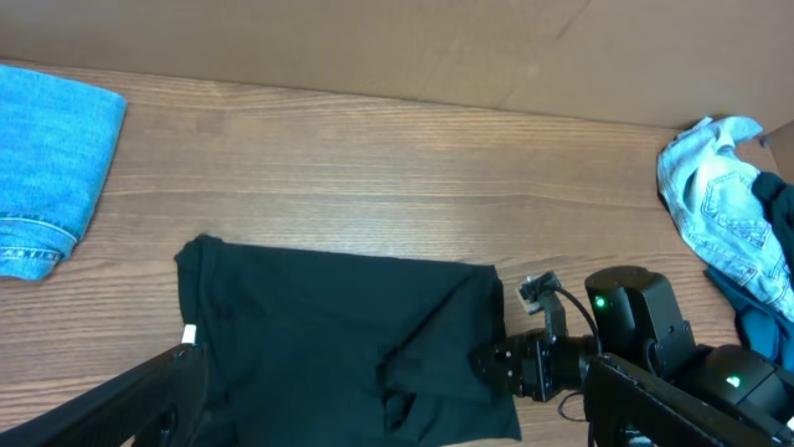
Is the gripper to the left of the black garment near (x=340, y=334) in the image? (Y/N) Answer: N
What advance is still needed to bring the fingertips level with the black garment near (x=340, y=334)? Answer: 312 mm
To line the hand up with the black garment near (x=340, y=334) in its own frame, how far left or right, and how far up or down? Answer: 71 mm to the left and 266 mm down
